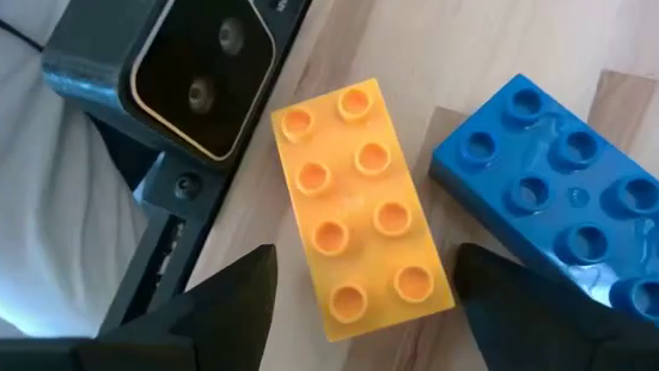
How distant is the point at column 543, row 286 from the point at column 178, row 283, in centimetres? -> Around 9.2 centimetres.
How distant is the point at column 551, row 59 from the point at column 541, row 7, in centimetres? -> Around 1.7 centimetres.
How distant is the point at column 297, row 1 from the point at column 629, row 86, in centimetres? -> Around 9.7 centimetres.
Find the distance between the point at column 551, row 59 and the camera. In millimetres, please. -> The camera is 106 millimetres from the point at column 551, row 59.
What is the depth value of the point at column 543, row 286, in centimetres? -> Estimated at 7.6 centimetres.
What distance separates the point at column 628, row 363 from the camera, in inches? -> Its depth is about 2.0 inches.
